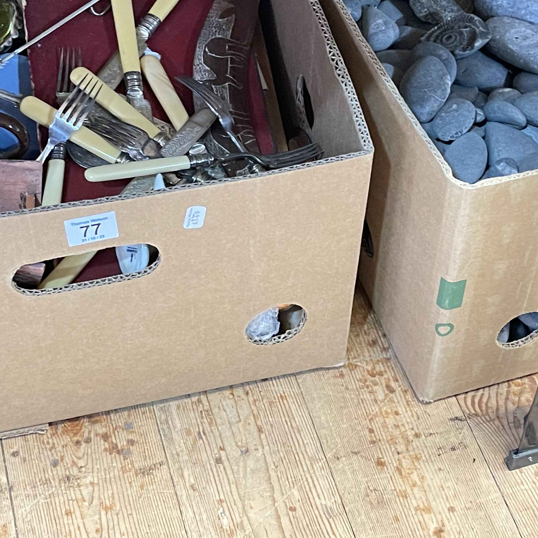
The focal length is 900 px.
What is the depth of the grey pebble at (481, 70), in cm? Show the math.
Edge pixels: (457, 70), (508, 70)
Physical span ≈ 5.5 cm
Apparent span = 508 − 457 = 51 px
Depth = focal length × physical span / apparent span = 900 × 5.5 / 51 = 97.1 cm
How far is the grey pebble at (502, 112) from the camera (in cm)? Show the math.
Edge pixels: (483, 108), (526, 120)
Physical span ≈ 4.5 cm
Apparent span = √((526 − 483)² + (120 − 108)²) = 45 px
Depth = focal length × physical span / apparent span = 900 × 4.5 / 45 = 90.0 cm
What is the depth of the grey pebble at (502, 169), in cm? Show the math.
Edge pixels: (481, 176), (518, 169)
Physical span ≈ 3.6 cm
Apparent span = √((518 − 481)² + (176 − 169)²) = 38 px
Depth = focal length × physical span / apparent span = 900 × 3.6 / 38 = 85.3 cm
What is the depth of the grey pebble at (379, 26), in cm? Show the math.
Edge pixels: (375, 6), (375, 51)
Physical span ≈ 5.1 cm
Apparent span = 51 − 6 = 45 px
Depth = focal length × physical span / apparent span = 900 × 5.1 / 45 = 102.0 cm
